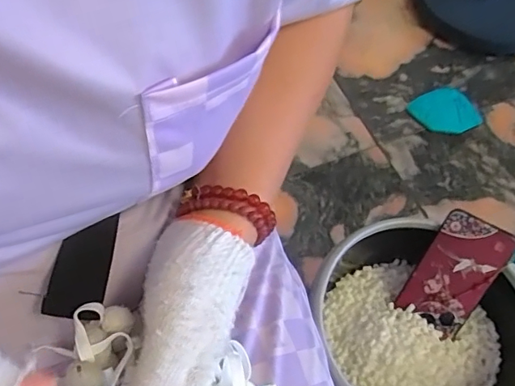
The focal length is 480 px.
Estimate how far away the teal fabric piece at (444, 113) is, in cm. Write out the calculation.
Endpoints: (406, 111), (479, 111)
Actual size ≈ 14.9 cm
Size in pixels = 479 − 406 = 73 px
Depth = focal length × actual size / size in pixels = 480 × 14.9 / 73 = 98.0 cm
